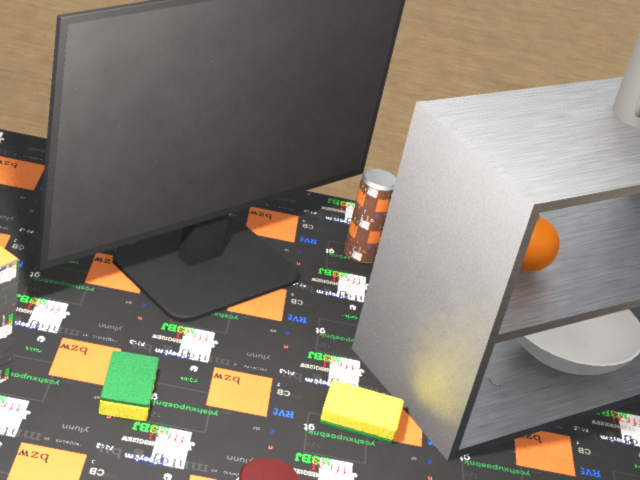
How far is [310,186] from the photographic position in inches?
71.07

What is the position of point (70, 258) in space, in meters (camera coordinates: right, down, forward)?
(-0.306, 0.023, 1.560)

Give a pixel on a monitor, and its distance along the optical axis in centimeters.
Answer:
(204, 134), 159.9 centimeters

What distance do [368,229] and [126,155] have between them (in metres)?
0.417

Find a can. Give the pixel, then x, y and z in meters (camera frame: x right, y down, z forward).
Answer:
(369,215), at (0.070, -0.034, 1.790)

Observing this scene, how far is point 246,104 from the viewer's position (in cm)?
162.1

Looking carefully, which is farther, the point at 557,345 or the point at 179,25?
the point at 557,345

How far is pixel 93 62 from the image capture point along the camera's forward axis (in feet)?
4.641

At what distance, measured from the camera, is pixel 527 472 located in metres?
1.538

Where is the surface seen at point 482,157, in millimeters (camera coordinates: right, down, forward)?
(177, -90, 1388)

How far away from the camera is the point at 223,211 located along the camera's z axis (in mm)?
1707

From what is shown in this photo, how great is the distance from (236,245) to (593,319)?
511mm

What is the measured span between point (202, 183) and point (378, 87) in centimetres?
30.6

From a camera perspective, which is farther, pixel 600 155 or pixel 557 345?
pixel 557 345

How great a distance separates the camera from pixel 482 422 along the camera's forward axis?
1579 millimetres

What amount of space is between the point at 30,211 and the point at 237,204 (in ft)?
1.000

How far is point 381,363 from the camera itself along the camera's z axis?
5.307 feet

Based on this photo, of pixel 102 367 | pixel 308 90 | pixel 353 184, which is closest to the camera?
pixel 102 367

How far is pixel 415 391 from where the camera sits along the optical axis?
5.128ft
